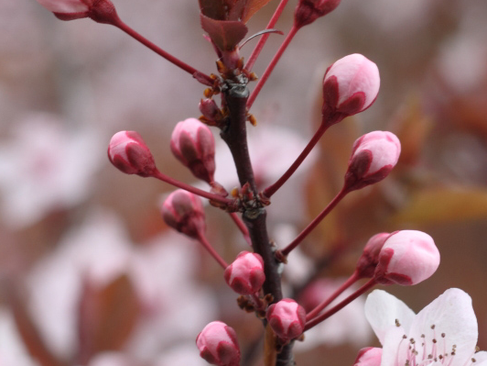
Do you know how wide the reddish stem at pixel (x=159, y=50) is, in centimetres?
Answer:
0.1 centimetres.
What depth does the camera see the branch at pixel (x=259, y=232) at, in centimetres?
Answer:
15.9 centimetres.
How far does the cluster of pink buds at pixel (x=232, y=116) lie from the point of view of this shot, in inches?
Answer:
6.0 inches.
